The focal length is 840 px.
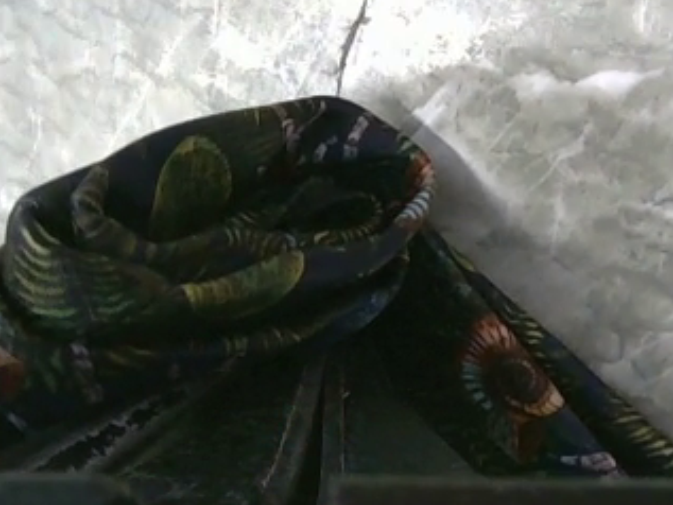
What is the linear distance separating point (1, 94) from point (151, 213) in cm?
12.5

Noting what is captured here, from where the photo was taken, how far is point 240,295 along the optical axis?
97mm

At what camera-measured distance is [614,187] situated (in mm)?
116

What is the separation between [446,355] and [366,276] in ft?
0.087

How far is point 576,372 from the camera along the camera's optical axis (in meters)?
0.126

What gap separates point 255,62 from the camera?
0.151 meters

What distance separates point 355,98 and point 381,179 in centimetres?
2.1

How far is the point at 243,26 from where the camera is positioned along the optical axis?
0.151 m

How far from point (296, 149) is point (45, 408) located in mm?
50

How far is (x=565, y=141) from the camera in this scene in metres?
0.118

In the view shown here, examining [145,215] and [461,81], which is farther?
[461,81]

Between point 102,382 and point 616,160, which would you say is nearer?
point 102,382

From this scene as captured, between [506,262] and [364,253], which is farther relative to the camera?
[506,262]

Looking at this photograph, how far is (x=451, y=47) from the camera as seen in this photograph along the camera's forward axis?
0.125 meters

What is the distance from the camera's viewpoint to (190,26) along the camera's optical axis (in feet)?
0.522

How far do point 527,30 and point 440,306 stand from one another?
0.145 ft

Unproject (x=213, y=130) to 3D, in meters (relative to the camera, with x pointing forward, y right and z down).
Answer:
(0.111, -0.016, -0.016)

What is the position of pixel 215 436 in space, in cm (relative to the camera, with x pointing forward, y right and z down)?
(9.1, -1.3, 2.0)

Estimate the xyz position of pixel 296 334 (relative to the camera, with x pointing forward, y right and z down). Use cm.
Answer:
(10.5, -0.5, 1.0)

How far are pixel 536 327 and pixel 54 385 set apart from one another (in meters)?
0.072

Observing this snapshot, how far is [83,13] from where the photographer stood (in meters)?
0.178
